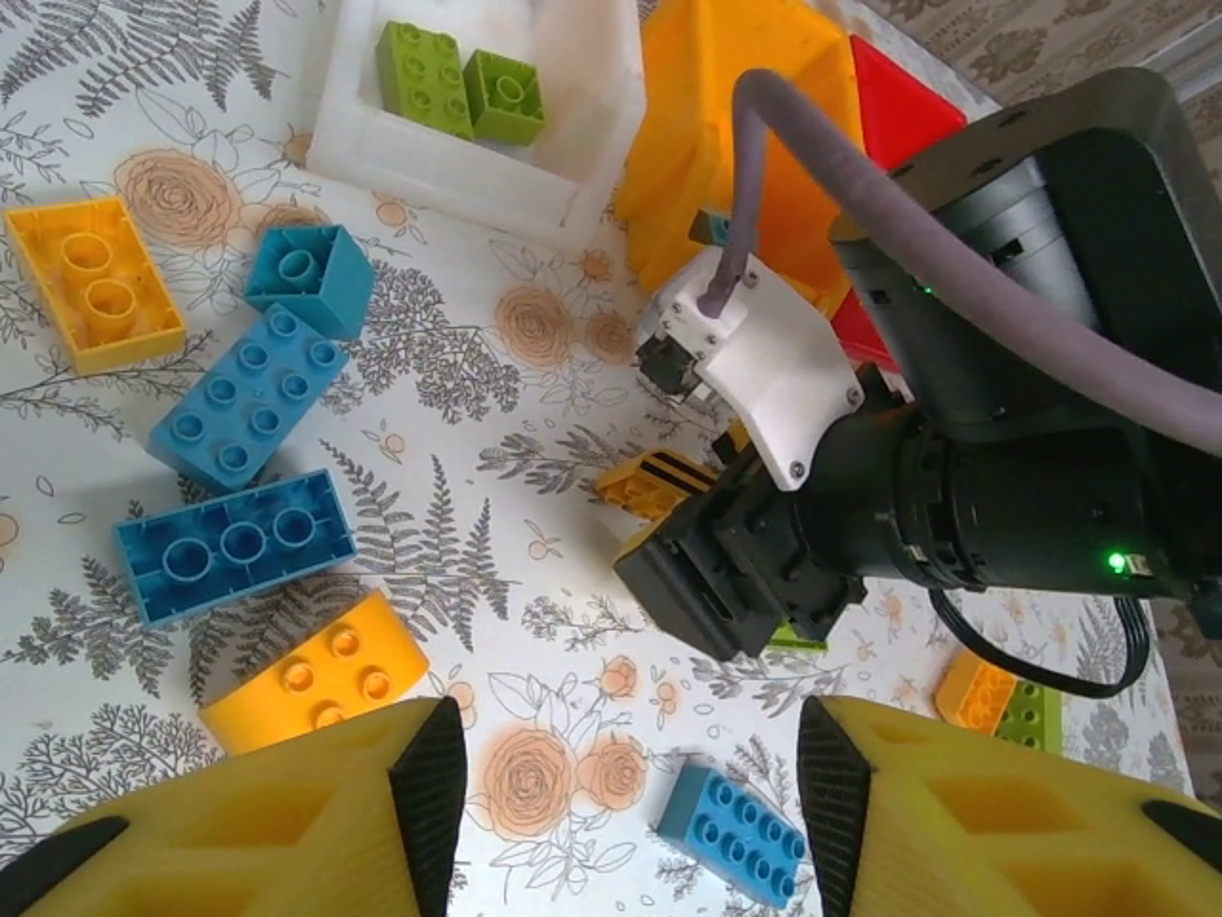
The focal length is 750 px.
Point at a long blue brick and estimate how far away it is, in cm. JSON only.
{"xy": [222, 549], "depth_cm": 22.5}
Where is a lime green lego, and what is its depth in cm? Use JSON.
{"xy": [417, 62], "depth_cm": 31.6}
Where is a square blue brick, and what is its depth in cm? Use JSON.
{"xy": [312, 268], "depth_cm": 26.5}
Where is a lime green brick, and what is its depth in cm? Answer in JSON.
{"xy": [1028, 725], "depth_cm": 44.7}
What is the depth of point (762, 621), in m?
0.274
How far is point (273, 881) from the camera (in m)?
0.055
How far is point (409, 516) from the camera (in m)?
0.287
